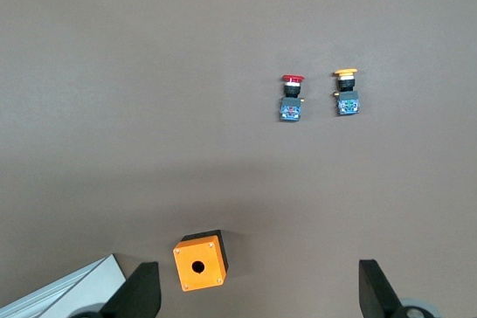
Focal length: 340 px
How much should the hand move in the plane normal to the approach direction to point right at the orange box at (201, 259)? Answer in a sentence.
The alignment correction needed for the orange box at (201, 259) in the gripper's own frame is 4.8 inches left and 7.2 inches down.
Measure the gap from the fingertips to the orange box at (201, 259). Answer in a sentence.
The orange box lies roughly 17.5 inches from the fingertips.
